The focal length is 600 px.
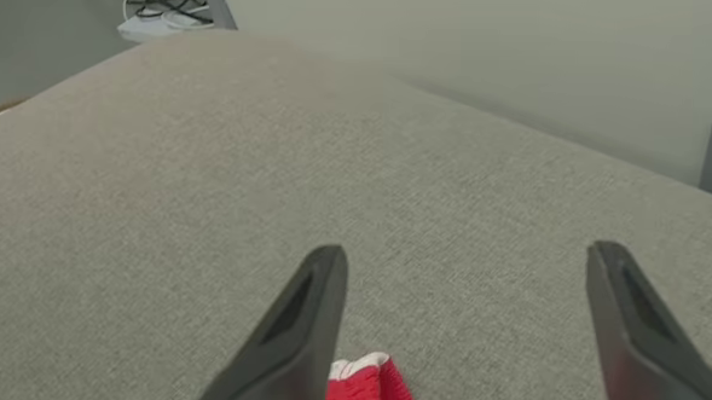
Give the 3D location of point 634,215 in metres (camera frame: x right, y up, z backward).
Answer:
(0.150, -0.008, -0.302)

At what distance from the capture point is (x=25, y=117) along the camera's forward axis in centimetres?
53.2

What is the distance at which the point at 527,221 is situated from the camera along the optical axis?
12.28 inches

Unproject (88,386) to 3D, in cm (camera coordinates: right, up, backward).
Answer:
(-12.2, -8.7, -29.8)

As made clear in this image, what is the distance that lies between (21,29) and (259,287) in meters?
1.611

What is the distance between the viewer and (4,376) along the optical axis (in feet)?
1.040

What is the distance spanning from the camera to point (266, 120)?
1.453 ft

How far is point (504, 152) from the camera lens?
36.7cm

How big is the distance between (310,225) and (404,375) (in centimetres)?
11.5

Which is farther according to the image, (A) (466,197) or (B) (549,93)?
(B) (549,93)

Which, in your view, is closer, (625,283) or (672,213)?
(625,283)

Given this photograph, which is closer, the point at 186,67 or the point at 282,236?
the point at 282,236

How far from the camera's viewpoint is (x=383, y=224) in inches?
13.04

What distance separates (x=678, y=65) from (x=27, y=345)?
0.548 m

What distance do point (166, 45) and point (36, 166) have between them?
0.620ft

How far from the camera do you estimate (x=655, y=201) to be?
311mm

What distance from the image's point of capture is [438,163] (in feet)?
1.202

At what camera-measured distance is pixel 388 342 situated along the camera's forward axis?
0.888 feet

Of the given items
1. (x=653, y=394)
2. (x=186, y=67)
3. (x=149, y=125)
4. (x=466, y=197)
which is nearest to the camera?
(x=653, y=394)

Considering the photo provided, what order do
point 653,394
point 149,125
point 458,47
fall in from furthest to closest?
point 458,47, point 149,125, point 653,394

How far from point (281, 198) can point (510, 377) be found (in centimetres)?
18.1

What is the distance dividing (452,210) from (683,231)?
0.124 metres

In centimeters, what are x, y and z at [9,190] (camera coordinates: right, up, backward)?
(-23.1, 0.6, -44.3)
